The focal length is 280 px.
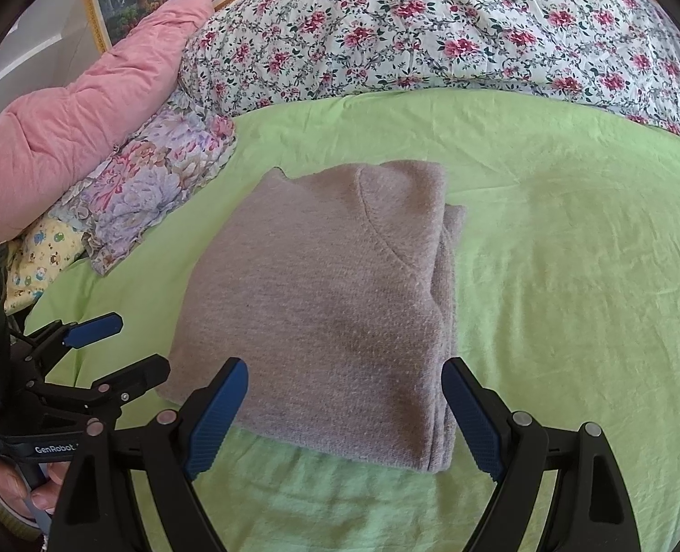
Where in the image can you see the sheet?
[575,281]

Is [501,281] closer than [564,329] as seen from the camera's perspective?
No

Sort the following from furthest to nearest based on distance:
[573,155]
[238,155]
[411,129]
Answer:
[238,155], [411,129], [573,155]

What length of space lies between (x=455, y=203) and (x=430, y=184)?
8.3 cm

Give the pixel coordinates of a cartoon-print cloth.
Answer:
[42,258]

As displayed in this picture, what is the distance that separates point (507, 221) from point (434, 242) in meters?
0.130

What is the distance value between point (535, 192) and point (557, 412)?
25.5cm

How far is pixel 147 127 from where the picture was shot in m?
0.490

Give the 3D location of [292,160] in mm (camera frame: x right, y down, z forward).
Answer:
(-82, -198, 457)

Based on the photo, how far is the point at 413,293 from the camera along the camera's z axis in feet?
0.529

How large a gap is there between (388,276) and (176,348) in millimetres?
181

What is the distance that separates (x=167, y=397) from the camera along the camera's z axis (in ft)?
0.585

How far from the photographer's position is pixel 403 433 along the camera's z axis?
0.421 ft

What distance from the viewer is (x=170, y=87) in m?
0.502

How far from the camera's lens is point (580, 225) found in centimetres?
21.6

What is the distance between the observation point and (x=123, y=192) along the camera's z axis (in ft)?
1.459

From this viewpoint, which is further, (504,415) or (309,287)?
(309,287)

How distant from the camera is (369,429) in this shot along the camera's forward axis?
0.135 m

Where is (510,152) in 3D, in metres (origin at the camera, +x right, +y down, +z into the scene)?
(0.236, -0.176, 0.319)
